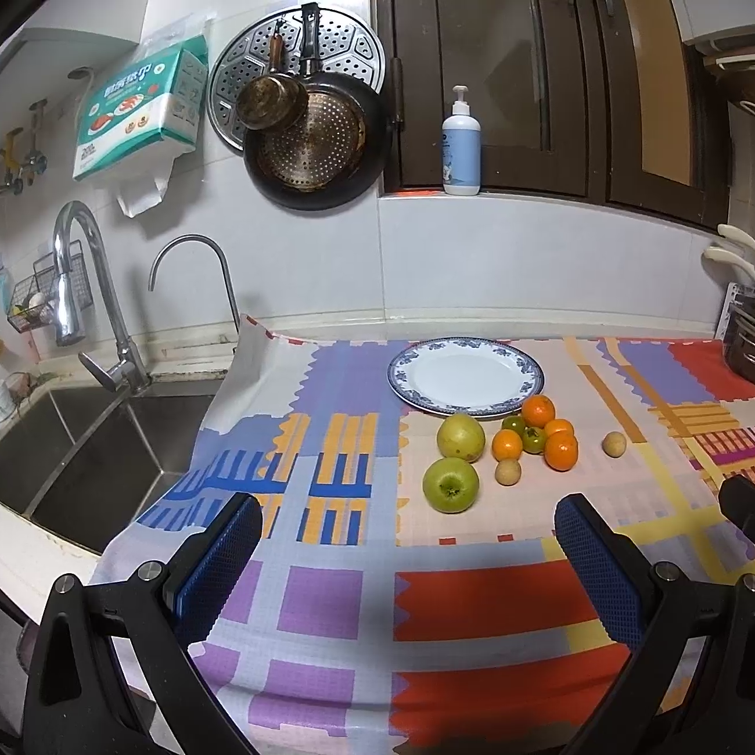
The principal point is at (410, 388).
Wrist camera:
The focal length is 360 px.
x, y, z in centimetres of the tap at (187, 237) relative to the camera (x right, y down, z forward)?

(-30.0, -21.4, 38.4)

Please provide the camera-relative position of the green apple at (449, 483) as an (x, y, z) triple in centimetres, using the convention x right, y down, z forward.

(3.5, 7.5, 29.4)

